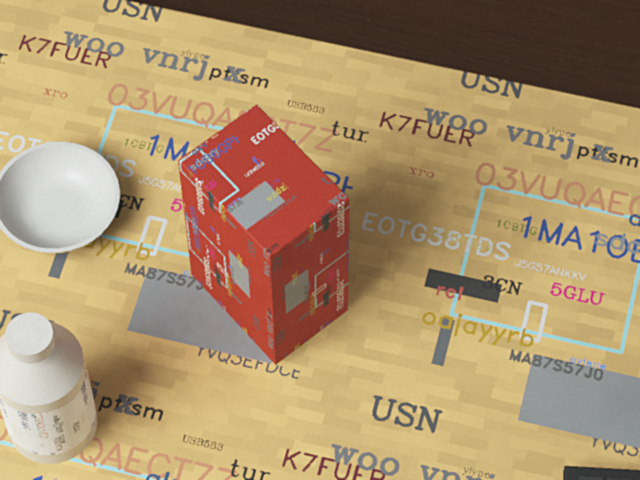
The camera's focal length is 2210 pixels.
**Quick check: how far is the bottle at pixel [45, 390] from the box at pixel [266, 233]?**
0.6 ft

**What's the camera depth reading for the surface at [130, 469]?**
5.0 ft

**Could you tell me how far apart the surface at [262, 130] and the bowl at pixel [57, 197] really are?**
0.7 ft

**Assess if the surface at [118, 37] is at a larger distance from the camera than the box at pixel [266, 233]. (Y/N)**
Y

